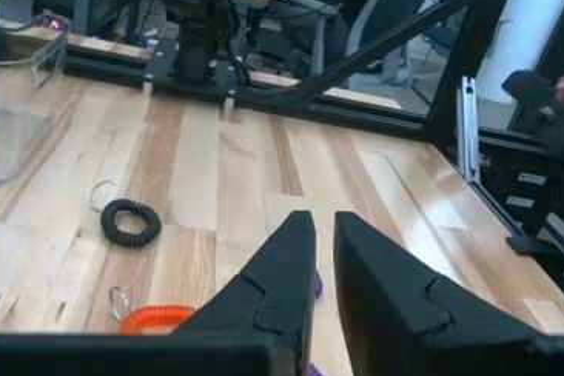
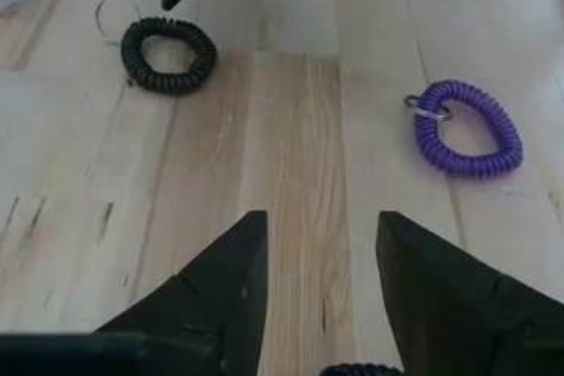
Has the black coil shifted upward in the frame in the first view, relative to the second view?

no

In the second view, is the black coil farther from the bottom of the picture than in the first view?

yes

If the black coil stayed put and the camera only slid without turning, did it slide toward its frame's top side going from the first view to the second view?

no

